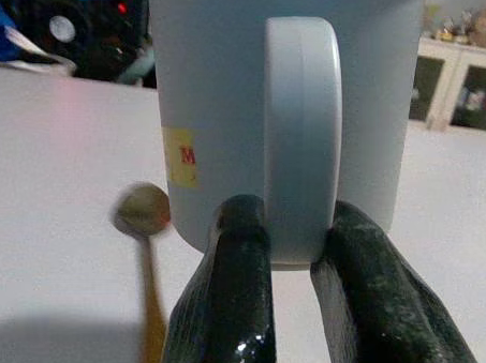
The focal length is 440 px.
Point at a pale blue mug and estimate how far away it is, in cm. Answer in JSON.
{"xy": [282, 91], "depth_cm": 7.8}
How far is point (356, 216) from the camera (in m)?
0.090
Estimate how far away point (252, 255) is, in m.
0.075
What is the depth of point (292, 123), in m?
0.078
